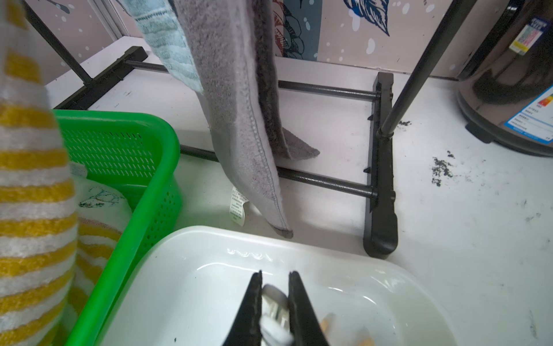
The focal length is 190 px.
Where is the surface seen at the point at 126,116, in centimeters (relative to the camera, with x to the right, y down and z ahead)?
(-16.8, -5.7, 21.8)

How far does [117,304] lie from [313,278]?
166mm

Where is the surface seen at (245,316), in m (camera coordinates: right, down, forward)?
(-0.010, 0.047, 0.067)

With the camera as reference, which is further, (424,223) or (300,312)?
(424,223)

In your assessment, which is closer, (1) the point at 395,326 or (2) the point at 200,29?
(2) the point at 200,29

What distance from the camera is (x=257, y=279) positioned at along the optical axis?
8.6 cm

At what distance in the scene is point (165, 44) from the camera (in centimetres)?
19.6

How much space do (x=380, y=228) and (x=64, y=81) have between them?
0.718 meters

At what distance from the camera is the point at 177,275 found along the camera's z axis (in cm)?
19.7

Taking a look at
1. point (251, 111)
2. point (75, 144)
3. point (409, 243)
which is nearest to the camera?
point (251, 111)

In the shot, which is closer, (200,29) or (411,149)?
(200,29)

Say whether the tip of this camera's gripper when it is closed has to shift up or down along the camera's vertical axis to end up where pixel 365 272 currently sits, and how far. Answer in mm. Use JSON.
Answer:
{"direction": "down", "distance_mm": 28}

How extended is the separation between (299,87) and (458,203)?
0.959ft

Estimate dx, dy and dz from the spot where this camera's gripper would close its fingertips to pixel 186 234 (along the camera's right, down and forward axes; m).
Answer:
(-0.080, 0.003, 0.080)

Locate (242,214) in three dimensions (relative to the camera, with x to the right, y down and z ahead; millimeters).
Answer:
(-37, 47, 226)

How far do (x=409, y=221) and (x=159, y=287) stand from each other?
0.910ft

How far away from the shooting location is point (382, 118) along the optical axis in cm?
29.8

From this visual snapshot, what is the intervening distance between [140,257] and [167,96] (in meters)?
0.331

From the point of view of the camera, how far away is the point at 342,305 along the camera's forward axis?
18.7 centimetres

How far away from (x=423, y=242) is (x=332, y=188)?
0.371 feet

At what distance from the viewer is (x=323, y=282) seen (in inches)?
7.63

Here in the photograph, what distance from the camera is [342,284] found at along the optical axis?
18.7 centimetres

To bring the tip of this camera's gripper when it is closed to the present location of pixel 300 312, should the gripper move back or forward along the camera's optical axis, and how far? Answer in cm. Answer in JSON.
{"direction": "back", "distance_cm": 2.7}

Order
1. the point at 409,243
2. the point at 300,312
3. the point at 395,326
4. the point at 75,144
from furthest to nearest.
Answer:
the point at 75,144
the point at 409,243
the point at 395,326
the point at 300,312

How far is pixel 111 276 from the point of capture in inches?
5.05

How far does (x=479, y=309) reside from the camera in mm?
184

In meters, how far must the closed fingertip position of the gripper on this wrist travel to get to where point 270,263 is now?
0.107
